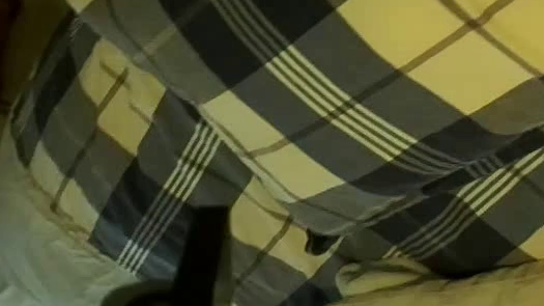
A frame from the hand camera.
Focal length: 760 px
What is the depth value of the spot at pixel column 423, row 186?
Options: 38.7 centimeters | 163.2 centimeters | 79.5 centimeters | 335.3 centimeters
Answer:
79.5 centimeters
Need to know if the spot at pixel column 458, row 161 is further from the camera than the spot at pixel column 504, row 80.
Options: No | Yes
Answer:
Yes
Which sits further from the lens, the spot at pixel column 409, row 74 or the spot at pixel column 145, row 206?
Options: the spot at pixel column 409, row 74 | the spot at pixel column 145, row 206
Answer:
the spot at pixel column 145, row 206
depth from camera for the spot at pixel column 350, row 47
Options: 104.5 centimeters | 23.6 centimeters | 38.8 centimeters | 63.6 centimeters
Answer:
63.6 centimeters
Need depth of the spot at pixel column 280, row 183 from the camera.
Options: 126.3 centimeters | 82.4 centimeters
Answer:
82.4 centimeters
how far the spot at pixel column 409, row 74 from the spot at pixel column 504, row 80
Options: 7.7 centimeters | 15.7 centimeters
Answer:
7.7 centimeters
